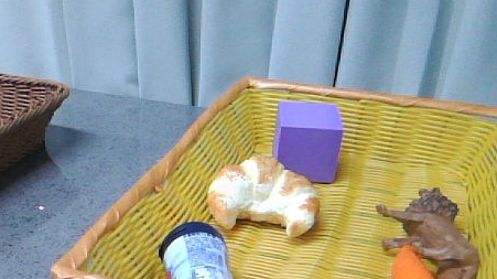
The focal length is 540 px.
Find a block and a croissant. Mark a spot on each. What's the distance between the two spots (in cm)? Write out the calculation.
Block: pixel (309, 128), depth ~ 51.3 cm
Croissant: pixel (257, 191), depth ~ 47.1 cm
Difference across the image ~ 8.1 cm
Depth difference = 51.3 - 47.1 = 4.2 cm
Total distance = sqrt(difference across the image**2 + depth difference**2) = sqrt(8.1**2 + 4.2**2) = 9.1 cm
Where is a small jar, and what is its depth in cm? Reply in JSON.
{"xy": [194, 249], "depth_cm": 36.8}
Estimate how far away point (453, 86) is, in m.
0.671
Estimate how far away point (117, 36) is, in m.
0.785
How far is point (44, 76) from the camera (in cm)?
87.8
